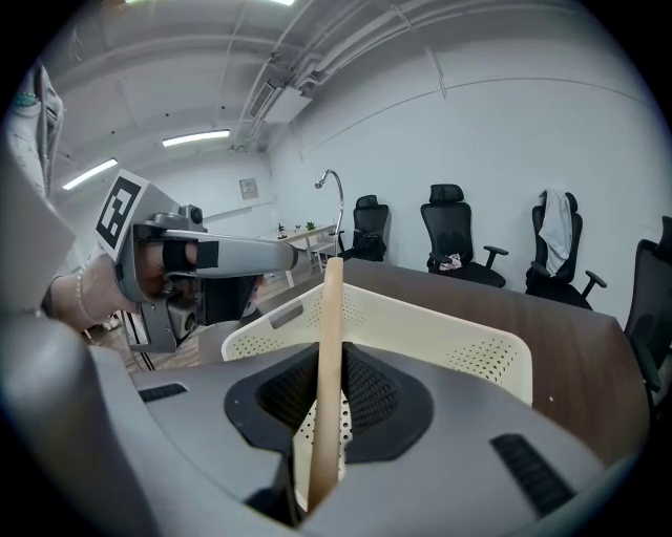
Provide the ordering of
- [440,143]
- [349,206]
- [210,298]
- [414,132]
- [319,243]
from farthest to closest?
[319,243], [349,206], [414,132], [440,143], [210,298]

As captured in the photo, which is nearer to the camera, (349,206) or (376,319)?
(376,319)

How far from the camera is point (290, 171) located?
3293mm

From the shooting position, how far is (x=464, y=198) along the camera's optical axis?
122.9 centimetres

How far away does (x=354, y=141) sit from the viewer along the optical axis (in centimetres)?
188.0

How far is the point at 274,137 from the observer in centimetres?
332.1

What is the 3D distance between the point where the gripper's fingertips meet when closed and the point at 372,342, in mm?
267

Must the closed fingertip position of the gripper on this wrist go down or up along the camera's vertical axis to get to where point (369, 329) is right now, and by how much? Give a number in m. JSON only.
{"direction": "down", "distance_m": 0.084}

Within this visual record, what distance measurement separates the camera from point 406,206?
1.74 meters

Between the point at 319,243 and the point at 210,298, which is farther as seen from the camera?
the point at 319,243

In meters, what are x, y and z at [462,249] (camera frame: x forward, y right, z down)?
(1.263, 1.207, -0.163)

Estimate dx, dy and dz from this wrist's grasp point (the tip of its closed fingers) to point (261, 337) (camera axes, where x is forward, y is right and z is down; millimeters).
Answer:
(154, -127, 77)

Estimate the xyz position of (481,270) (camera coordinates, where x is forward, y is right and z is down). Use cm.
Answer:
(109.2, 127.3, 3.3)

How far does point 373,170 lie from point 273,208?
11.731 ft

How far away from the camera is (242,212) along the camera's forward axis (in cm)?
389.7

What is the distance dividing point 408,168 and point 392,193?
1.209 feet

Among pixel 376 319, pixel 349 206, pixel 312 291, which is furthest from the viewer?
pixel 349 206

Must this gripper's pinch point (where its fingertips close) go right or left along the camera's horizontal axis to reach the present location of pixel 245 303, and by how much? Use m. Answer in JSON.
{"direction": "left", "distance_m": 0.090}

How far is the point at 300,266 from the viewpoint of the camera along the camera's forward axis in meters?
3.14

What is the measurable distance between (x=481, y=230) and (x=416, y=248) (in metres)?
0.77

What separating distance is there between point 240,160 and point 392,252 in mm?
4470

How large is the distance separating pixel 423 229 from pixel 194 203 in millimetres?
4803

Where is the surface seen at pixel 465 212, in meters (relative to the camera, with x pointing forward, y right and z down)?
(1.220, 1.246, -0.516)

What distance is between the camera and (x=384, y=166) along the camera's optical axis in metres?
1.74

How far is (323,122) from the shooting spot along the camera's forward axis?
2.09 metres

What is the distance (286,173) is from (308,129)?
129.9 cm

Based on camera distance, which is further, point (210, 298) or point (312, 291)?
point (312, 291)
